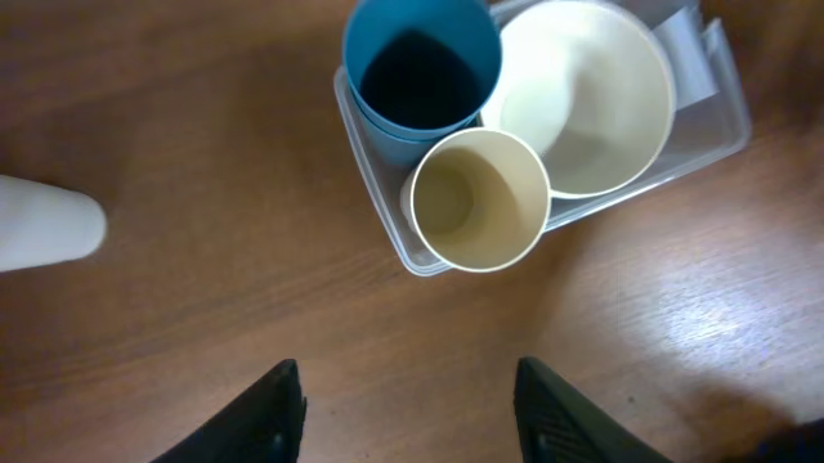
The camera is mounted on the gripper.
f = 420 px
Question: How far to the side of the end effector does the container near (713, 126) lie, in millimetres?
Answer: right by 269 mm

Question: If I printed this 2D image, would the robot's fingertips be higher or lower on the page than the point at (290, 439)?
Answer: higher

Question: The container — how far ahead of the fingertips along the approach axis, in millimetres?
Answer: around 304 mm

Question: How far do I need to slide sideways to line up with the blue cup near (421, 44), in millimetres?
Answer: right by 7 mm

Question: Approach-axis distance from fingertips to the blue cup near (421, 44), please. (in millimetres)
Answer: around 260 mm

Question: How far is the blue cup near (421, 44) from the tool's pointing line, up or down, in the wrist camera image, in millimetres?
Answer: up by 62 mm

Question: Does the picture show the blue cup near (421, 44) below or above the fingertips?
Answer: above

